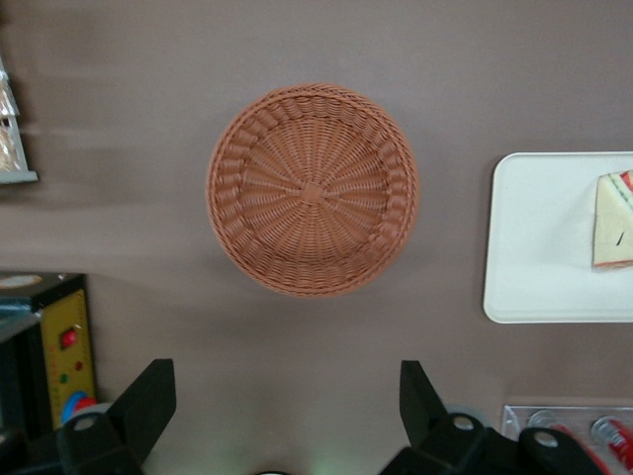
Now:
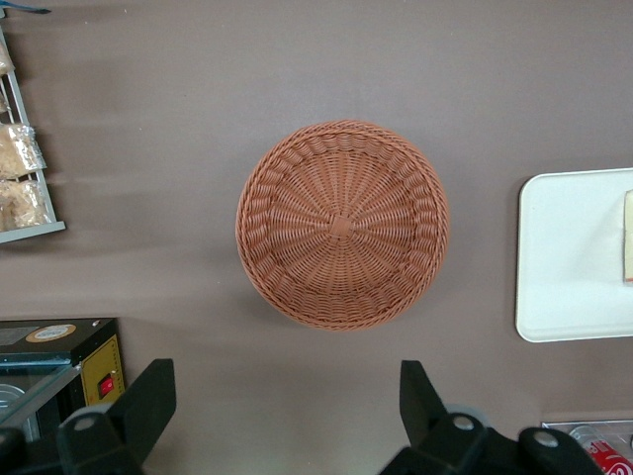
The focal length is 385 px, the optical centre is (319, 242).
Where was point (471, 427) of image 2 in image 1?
on the gripper
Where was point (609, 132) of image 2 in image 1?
[586, 114]
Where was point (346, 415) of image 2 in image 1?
[310, 386]
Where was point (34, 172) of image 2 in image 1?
[6, 118]
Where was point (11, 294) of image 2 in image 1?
out of view
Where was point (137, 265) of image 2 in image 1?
[109, 222]
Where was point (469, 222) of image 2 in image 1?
[441, 197]
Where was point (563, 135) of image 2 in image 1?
[539, 115]
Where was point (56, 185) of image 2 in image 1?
[31, 135]
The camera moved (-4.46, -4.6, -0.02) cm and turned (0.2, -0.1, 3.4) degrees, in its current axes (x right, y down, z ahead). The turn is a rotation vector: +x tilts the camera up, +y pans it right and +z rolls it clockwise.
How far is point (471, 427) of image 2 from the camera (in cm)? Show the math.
Match in image 1: it moves with the camera, so can't triangulate
Estimated depth ≈ 10.2 cm
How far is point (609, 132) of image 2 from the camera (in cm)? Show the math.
Match in image 1: (586, 114)
Lens distortion: small
Corrected for the turn = (586, 114) rotated by (-0.2, 0.1, -3.4) degrees = (579, 100)
Parallax in y = 100 - 132 = -32 px
Pixels from centre = 100 - 242 = -142 px
Depth = (focal length × move down - pixels from centre × move ahead) / parallax = (385 × (-4.6) - (-142) × (-0.02)) / (-32) = (-1771 - 2.84) / (-32) = -1773.84 / (-32) = 55.4 cm
